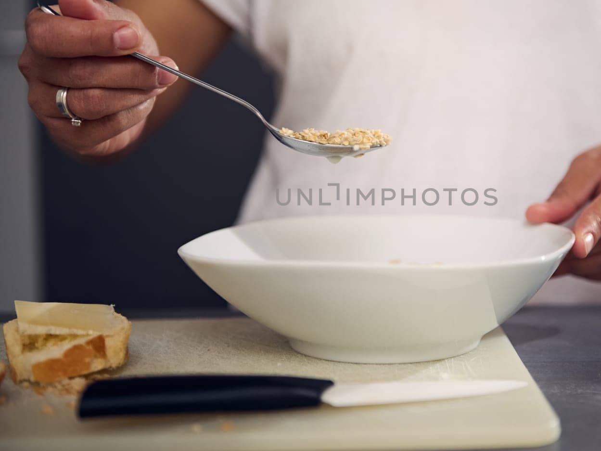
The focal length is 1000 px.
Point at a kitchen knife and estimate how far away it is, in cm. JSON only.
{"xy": [263, 393], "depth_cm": 47.2}
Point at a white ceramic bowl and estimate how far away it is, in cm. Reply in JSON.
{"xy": [373, 289], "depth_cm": 50.5}
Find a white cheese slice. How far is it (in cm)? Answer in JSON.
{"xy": [65, 318], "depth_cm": 52.7}
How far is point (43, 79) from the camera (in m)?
0.61
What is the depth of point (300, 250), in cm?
66.2
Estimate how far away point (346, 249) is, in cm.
66.3
